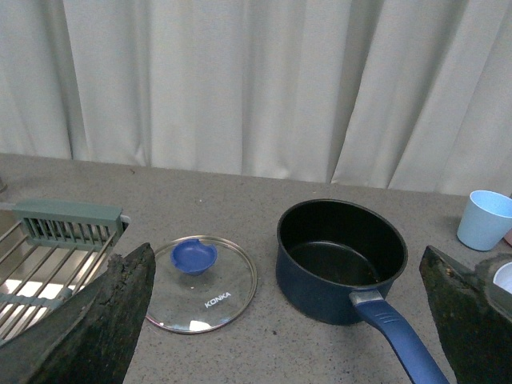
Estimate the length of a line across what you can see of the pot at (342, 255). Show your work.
Physical size: about 13.7 cm
Opposite edges: (349, 324), (402, 238)
Apparent size = sqrt((402 - 349)^2 + (324 - 238)^2) = 101 px
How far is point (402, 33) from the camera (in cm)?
52.6
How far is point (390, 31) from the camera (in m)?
0.52
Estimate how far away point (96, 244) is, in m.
0.60
